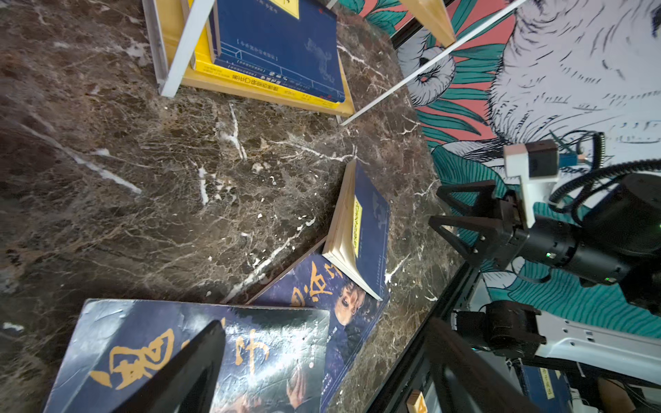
Operator: Drawing a vertical divider line midway between the blue book at (276, 38) and the navy yellow-label book at (129, 334), which side of it is the blue book at (276, 38) on, left or right?
Robot: right
Operator: If the photo were mistakenly rotated 180 degrees and then flipped top-to-bottom, which side of centre would the navy yellow-label book at (129, 334) be on, right or left?
Robot: right
Operator: If I tell the robot to shift its gripper rightward in the camera frame, will that help it reach the yellow book at (200, 61)?
Robot: no
